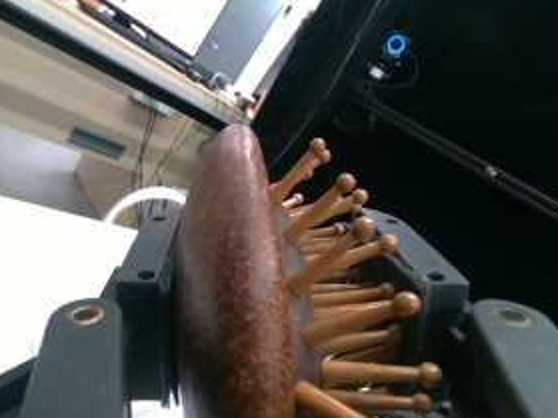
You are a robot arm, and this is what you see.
Input: How far is the surface at (x=225, y=253) from where the picture was taken? Tell me briefly.
Output: Depth: 0.07 m.
Input: The brush near (x=237, y=309) is how far from the camera? Tell me briefly.
Output: About 0.07 m from the camera.
Input: Could you check which is nearer to the camera, the surface at (x=65, y=97) or the surface at (x=265, y=413)? Tell me briefly.
Output: I'd say the surface at (x=265, y=413).
Input: how far past the surface at (x=387, y=299) is the surface at (x=73, y=285), depth-wise
Tell me briefly.
Output: It's 0.30 m farther away.
Input: I need to know which of the surface at (x=63, y=219) and the surface at (x=499, y=45) is farther from the camera. Tell me briefly.
Output: The surface at (x=499, y=45) sits farther back.
Input: Estimate the real-world distance between the brush near (x=237, y=309) and the surface at (x=387, y=299). Tell me briefly.
Output: I'd say 0.04 m.
Input: Please estimate how far the surface at (x=63, y=219) lies from the surface at (x=225, y=253). Tell me briefly.
Output: Straight line: 0.49 m.
